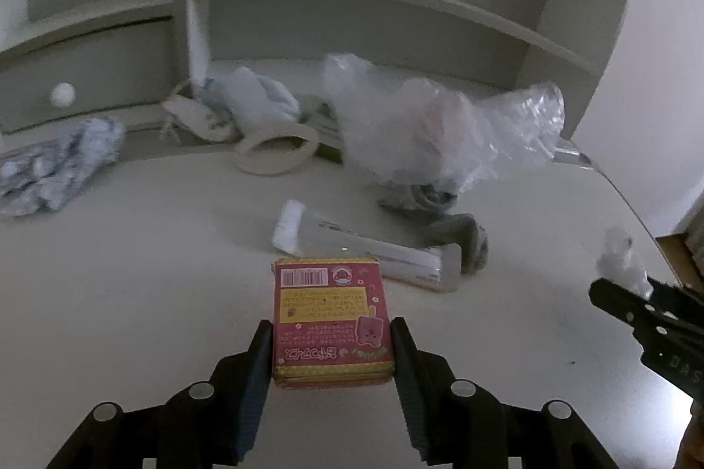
**Which way, left or right, should the pale bundled cloth @ (252,98) be dragged across the image to reach the limp grey knitted sock?**
right

**Would a 6 centimeters gap between the fingers be wide enough for the small pink cardboard box @ (330,322)?**
yes

**With respect to the limp grey knitted sock, does the round white knob appear down or up in the frame?**
up

**Using the small pink cardboard box @ (330,322) as the baseline, is the limp grey knitted sock closer to the camera or farther from it?**
farther

